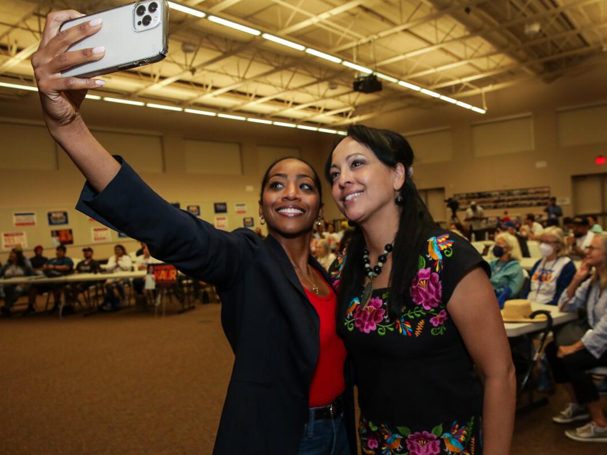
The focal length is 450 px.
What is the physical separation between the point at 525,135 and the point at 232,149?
10828 mm

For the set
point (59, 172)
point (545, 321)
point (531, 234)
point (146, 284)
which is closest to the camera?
point (545, 321)

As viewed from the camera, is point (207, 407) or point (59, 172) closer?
point (207, 407)

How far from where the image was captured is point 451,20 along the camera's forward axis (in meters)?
10.5

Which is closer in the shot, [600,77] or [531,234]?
[531,234]

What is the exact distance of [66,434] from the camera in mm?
3593

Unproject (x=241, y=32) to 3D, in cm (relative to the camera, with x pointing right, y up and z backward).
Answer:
(-141, 446, -1039)

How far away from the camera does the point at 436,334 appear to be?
4.01 feet

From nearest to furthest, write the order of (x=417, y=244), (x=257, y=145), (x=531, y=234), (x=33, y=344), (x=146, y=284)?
1. (x=417, y=244)
2. (x=33, y=344)
3. (x=146, y=284)
4. (x=531, y=234)
5. (x=257, y=145)

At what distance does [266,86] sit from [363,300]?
48.1 feet

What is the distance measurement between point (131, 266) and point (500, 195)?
12.7 meters

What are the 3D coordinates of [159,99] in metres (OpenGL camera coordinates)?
(-4.52, 4.01, -14.24)

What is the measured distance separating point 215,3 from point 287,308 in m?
8.76

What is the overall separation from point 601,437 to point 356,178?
3006mm

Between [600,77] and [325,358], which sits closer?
[325,358]

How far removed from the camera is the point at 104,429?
365 cm

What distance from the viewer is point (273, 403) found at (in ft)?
3.80

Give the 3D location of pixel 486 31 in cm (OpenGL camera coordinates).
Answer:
(400, 428, -990)

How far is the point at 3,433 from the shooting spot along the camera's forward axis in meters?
3.66

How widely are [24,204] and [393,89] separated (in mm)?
12218

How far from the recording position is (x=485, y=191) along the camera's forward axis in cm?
1666

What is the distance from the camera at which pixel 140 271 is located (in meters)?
9.36

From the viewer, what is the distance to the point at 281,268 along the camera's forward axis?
1.29 metres
